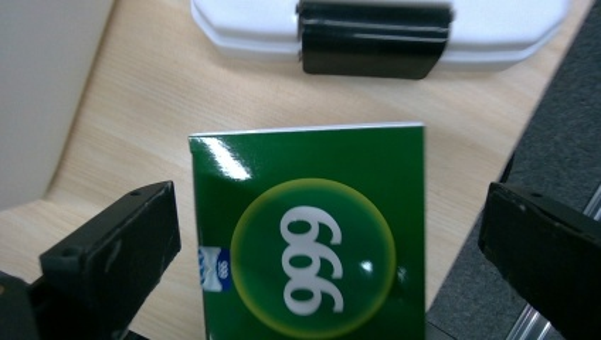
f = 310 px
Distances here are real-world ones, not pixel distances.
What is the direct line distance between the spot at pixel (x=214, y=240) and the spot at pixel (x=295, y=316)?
3.7 centimeters
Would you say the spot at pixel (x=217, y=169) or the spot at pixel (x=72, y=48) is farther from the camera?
The spot at pixel (x=72, y=48)
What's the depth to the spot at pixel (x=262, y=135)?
9.7 centimeters
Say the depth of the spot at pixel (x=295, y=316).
10.3 centimeters
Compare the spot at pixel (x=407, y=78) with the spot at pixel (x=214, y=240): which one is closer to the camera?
The spot at pixel (x=214, y=240)
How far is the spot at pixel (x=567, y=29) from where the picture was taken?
16.1 centimeters
